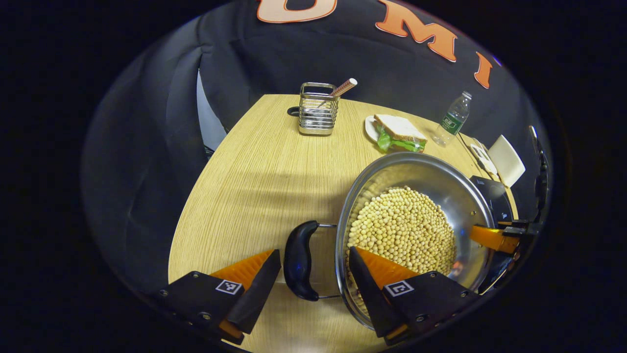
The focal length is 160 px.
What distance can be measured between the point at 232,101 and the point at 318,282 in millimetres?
697

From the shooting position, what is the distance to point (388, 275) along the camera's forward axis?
80mm

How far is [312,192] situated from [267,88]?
50.4 centimetres

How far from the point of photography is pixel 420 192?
8.72 inches

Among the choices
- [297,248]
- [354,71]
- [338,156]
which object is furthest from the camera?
[354,71]

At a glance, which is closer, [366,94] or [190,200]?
[190,200]

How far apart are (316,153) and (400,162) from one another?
15.1cm

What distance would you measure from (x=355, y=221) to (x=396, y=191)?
94 millimetres

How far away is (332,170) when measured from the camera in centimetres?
25.9

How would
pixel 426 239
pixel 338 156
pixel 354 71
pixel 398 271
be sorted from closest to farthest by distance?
pixel 398 271 < pixel 426 239 < pixel 338 156 < pixel 354 71

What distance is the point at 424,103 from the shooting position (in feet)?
1.315

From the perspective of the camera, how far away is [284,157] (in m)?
0.269

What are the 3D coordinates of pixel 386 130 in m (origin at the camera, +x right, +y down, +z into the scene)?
(0.162, -0.122, 0.306)

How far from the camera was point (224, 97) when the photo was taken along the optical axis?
0.478 meters

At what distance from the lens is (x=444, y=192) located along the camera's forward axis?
0.200 m

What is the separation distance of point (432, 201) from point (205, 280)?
12.38 inches

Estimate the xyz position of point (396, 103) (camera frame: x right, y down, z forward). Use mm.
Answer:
(301, -311, 444)

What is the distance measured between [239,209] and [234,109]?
56.3 cm

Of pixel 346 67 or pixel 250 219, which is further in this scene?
pixel 346 67

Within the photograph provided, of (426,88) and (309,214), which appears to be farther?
(426,88)

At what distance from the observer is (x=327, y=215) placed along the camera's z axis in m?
0.205

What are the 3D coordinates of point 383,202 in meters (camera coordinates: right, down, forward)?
(0.101, 0.037, 0.206)

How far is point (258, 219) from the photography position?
0.191m
